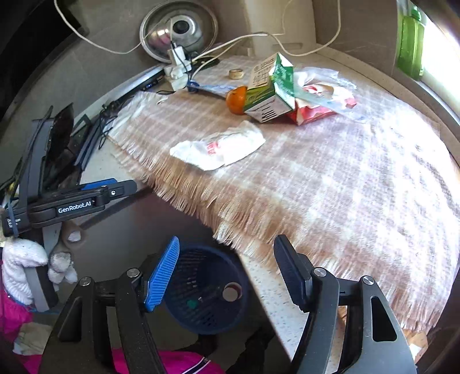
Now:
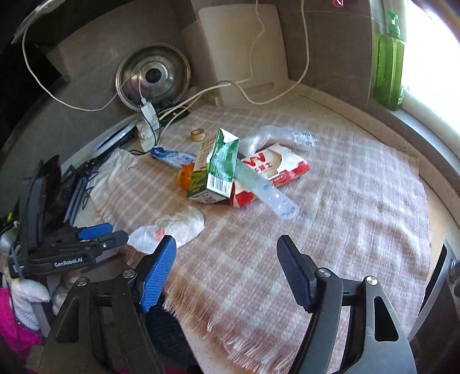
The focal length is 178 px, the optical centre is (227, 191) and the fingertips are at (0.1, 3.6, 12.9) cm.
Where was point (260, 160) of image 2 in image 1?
[312, 89]
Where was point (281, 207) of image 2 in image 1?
[352, 116]
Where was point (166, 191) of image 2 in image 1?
[209, 115]
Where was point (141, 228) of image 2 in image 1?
[187, 142]
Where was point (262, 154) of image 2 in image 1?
[312, 86]
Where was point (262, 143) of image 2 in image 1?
[308, 80]
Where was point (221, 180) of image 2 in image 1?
[285, 93]
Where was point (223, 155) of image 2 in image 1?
[283, 74]
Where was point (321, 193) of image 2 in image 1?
[370, 125]
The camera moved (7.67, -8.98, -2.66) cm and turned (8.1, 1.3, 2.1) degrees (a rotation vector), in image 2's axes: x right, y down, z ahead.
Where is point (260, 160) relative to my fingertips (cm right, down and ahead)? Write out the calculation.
In image 1: (312, 89)
Lens distortion: too large to triangulate
Depth: about 28.9 cm
Right of the camera: about 5.5 cm
Down from the camera: about -5.2 cm
From the fingertips = (right, down, depth) - fingertips = (5.5, -5.2, 28.9) - (0.1, 3.6, 12.9) = (5.4, -8.8, 16.0) cm
Between the fingers? no
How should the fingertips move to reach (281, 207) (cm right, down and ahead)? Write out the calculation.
In image 1: (352, 116)
Lens distortion: too large to triangulate
Depth: about 19.6 cm
Right of the camera: about 6.3 cm
Down from the camera: about 1.9 cm
From the fingertips = (right, down, depth) - fingertips = (6.3, 1.9, 19.6) - (0.1, 3.6, 12.9) = (6.2, -1.7, 6.7) cm
Between the fingers? no
